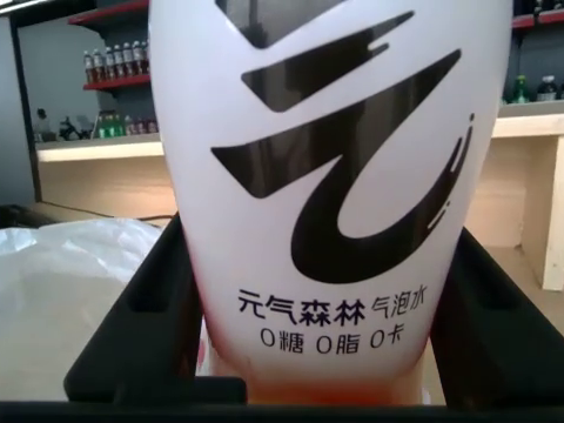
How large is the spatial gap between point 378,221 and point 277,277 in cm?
2.1

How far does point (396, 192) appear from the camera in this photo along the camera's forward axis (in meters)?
0.063

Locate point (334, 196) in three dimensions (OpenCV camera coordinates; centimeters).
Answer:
(0.8, -0.2, 6.3)

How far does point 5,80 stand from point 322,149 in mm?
708

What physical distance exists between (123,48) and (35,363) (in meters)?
1.961

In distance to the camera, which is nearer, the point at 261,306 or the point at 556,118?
the point at 261,306

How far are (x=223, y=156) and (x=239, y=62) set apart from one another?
0.015m

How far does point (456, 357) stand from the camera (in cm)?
8.3

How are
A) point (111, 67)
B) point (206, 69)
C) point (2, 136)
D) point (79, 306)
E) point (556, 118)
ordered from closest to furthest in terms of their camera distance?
point (206, 69) < point (556, 118) < point (79, 306) < point (2, 136) < point (111, 67)

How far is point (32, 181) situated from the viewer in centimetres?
59.7

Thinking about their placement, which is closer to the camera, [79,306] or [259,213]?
[259,213]

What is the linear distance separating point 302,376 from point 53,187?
0.817 m

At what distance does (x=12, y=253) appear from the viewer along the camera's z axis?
0.334 metres

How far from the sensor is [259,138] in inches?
2.33

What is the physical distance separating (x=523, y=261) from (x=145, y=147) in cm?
49.3

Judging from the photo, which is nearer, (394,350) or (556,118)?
(394,350)

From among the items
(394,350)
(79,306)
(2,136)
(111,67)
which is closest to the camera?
(394,350)

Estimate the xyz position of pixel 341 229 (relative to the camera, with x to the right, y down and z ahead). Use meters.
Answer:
(0.010, 0.003, 0.066)

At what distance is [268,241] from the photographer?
68mm

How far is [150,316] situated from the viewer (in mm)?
77

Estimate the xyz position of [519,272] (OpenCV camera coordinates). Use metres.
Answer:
(0.258, 0.066, 0.420)

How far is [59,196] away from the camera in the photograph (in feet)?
2.502

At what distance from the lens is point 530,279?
404 mm
